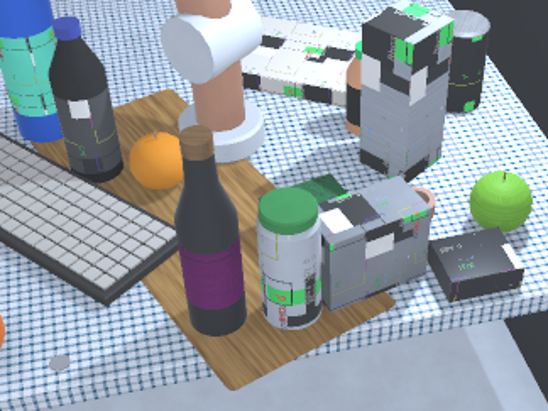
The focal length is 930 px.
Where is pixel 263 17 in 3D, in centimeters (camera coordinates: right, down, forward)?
(-1.5, -27.8, 140.9)

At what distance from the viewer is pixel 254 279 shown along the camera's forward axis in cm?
101.8

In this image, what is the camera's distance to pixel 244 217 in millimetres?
1099

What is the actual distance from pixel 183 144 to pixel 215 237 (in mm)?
98

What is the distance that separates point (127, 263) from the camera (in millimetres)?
1023

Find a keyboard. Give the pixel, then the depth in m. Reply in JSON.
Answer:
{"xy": [49, 208], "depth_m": 1.099}

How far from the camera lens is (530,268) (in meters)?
1.014

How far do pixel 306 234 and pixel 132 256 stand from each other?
0.796 ft

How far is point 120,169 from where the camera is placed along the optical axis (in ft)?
3.850

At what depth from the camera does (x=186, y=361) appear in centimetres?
93.5

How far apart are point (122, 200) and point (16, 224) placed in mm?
122

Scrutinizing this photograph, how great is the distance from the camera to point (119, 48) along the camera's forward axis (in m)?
1.404

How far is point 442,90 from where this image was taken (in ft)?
3.599

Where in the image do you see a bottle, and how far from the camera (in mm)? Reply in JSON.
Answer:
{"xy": [19, 24], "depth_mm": 1122}

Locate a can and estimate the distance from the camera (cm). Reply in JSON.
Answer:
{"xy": [467, 61], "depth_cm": 118.8}

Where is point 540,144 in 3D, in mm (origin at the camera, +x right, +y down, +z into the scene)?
(343, -79, 1186)

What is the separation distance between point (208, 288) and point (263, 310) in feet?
0.269
